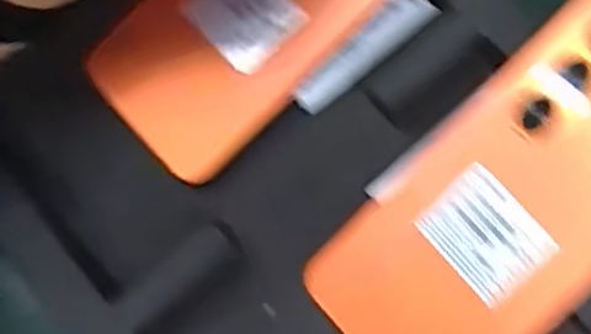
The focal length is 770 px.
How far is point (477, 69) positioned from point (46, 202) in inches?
7.31

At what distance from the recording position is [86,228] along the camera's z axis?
1.097ft

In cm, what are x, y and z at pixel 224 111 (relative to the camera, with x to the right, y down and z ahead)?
(-2.8, -2.3, 32.2)

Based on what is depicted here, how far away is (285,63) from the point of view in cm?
31.9

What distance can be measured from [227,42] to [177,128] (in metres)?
0.041

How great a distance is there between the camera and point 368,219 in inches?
11.93

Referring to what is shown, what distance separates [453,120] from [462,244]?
5.1 cm

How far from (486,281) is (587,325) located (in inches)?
1.59

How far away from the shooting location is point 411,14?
33.3 centimetres

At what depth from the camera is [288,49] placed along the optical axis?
0.318 m

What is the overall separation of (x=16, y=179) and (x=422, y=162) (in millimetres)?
168

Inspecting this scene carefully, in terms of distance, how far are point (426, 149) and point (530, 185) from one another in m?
0.044

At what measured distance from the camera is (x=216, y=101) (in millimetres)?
322

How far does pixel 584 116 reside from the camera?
280 millimetres

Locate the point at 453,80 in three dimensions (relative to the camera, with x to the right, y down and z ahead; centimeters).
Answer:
(6.4, -3.5, 30.4)

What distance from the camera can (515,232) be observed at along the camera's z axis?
28.3 cm

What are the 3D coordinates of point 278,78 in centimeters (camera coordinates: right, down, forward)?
(-0.6, -3.7, 31.8)

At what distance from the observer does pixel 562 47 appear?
282 mm
